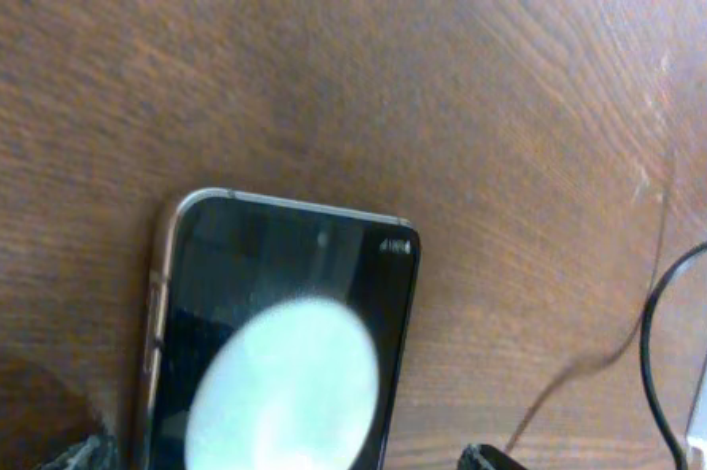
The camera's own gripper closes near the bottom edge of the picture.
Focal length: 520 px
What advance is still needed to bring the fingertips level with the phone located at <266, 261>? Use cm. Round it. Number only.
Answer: 3
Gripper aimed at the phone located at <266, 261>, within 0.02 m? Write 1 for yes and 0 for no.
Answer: 0
